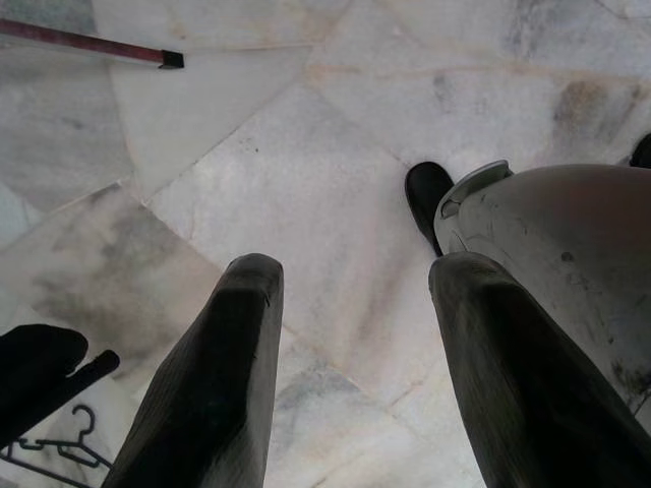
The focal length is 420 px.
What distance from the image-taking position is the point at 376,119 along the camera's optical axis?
23.36 inches

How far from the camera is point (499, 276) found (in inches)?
3.18

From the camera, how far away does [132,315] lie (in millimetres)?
699

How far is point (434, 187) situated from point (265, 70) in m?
0.30

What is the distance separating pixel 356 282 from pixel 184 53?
431 mm

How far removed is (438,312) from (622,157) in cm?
62.0

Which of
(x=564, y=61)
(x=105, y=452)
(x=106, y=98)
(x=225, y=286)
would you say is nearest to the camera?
(x=225, y=286)

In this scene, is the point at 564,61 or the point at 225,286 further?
the point at 564,61

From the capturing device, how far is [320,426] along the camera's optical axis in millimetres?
687

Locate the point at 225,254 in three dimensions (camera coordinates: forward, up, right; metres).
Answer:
(0.654, -0.007, -0.170)

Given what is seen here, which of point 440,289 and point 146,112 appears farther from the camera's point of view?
point 146,112

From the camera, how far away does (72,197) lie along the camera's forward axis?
0.68 metres

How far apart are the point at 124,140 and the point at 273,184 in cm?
25.0

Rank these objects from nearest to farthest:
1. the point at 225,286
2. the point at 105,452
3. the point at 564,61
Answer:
the point at 225,286, the point at 564,61, the point at 105,452

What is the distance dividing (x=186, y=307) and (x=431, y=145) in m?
0.46

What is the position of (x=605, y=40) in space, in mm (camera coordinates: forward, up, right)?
(549, 284, 366)

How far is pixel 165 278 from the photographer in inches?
26.62

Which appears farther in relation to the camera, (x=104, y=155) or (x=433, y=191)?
(x=104, y=155)

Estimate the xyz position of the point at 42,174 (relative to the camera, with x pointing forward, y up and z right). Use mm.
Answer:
(680, 128, -484)

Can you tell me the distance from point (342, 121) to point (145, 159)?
0.32m

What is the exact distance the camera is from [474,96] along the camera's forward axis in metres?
0.58

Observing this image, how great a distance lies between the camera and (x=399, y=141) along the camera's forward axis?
1.953 ft

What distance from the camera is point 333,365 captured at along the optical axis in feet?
2.18
